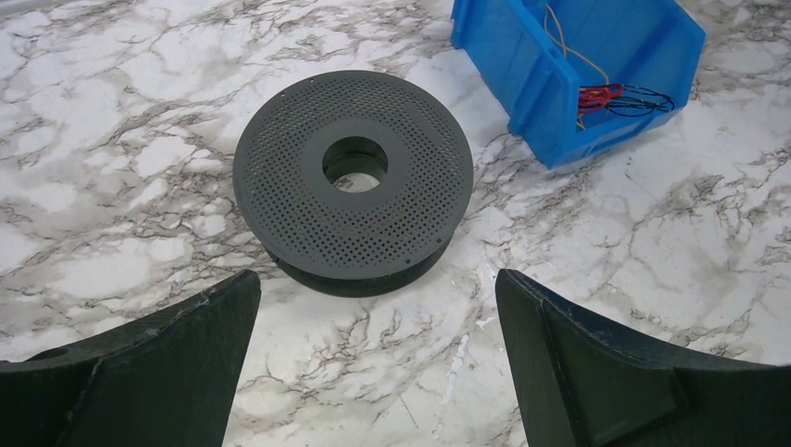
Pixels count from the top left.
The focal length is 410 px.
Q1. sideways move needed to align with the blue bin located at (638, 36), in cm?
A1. right: 25.4 cm

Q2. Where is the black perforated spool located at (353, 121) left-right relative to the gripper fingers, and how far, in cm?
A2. left: 3.1 cm

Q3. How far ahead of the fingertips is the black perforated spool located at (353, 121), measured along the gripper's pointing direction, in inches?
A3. 8.6 in

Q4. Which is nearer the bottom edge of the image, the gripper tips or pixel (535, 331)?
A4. pixel (535, 331)

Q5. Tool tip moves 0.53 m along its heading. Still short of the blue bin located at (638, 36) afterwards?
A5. nope

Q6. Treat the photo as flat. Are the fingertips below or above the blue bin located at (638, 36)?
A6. below

